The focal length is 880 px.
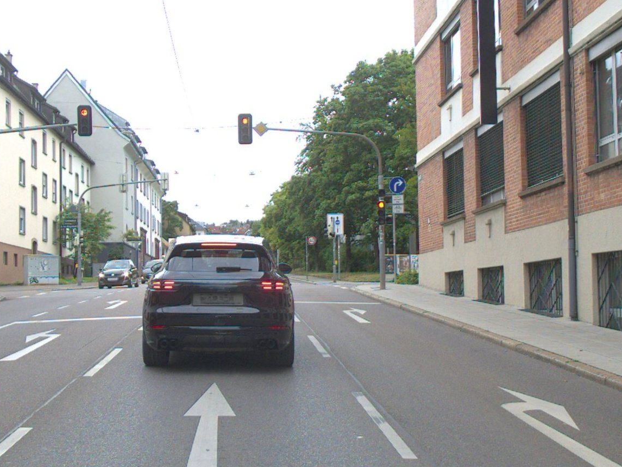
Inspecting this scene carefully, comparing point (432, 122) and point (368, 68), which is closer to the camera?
point (432, 122)

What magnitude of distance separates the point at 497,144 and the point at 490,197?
1897mm

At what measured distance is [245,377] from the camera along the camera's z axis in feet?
35.0

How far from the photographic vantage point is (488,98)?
21.5 m

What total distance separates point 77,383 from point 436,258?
827 inches

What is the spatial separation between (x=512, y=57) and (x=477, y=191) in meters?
4.32

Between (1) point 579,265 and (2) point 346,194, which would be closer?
(1) point 579,265

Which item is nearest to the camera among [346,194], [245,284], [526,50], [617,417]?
[617,417]

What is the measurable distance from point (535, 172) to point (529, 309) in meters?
3.01

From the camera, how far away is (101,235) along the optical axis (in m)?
64.0

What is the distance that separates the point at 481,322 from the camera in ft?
57.7

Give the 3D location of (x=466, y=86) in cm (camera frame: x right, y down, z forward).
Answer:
(449, -404, 2571)

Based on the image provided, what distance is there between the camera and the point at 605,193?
16297 millimetres

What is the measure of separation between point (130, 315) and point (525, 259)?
9.27 meters

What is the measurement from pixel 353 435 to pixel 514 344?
7.57 meters

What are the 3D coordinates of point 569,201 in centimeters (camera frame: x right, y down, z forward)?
(521, -61, 1806)

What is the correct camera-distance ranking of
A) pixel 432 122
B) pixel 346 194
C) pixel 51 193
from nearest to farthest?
pixel 432 122 → pixel 346 194 → pixel 51 193

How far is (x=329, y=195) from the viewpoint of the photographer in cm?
6435

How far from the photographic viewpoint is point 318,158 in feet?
211

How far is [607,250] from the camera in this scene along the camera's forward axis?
16166 mm

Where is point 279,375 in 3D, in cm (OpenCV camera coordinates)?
(-39, 167, 1081)

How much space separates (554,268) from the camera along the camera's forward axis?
19.1 m

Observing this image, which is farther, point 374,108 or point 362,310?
point 374,108
